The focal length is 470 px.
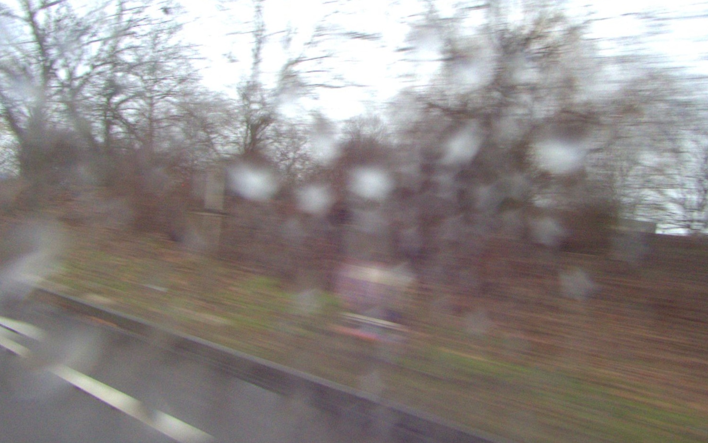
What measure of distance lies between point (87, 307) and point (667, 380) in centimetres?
809

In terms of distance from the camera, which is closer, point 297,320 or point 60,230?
point 297,320

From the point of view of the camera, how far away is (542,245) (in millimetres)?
9501

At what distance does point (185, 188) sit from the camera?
531 inches

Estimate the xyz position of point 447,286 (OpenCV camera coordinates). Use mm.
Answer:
(1755, 1161, 8632)

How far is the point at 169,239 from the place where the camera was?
13302mm

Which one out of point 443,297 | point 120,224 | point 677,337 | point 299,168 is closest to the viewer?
point 677,337

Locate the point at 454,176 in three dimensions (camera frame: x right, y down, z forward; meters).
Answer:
(2.29, -0.97, 10.60)

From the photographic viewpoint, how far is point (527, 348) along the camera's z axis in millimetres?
6507

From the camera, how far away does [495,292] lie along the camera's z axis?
8142 millimetres

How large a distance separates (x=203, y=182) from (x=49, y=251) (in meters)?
4.51

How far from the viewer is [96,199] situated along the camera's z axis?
19.3 meters

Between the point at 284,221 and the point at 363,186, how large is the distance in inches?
132

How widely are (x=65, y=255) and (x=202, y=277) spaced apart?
5.39 meters

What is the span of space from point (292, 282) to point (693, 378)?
21.8 feet

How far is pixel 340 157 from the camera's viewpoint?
1301 cm

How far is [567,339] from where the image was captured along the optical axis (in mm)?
6734

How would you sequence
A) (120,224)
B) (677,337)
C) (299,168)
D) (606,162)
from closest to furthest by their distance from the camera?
(677,337)
(606,162)
(299,168)
(120,224)

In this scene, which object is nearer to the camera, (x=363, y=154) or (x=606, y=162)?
(x=606, y=162)

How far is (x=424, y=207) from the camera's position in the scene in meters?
10.8

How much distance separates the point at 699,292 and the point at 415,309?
14.4ft

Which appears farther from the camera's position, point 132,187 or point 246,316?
point 132,187

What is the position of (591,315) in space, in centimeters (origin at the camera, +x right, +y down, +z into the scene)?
(374, 142, 716)
